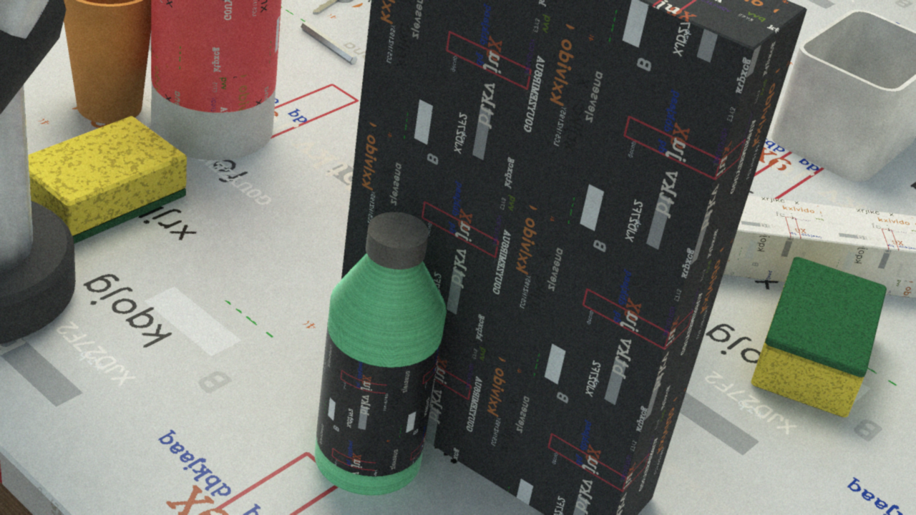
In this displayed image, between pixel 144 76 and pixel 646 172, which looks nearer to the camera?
pixel 646 172

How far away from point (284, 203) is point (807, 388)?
368 millimetres

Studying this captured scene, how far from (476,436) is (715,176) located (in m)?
0.239

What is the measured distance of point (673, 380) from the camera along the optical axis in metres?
0.717

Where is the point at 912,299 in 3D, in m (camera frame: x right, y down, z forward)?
(0.315, 0.029, 0.985)

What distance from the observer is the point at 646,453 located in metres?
0.741

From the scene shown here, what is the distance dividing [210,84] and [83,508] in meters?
0.337

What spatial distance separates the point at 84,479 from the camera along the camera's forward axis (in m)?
0.757

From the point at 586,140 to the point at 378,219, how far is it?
0.119 metres

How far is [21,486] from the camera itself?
765mm

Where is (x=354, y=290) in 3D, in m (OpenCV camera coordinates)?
(-0.052, 0.017, 0.712)

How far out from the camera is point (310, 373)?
846 millimetres

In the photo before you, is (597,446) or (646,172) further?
(597,446)

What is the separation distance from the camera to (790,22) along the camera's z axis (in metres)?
0.602

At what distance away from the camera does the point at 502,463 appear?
78.1cm

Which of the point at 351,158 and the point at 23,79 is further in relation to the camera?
the point at 351,158

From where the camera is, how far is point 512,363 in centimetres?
74.2
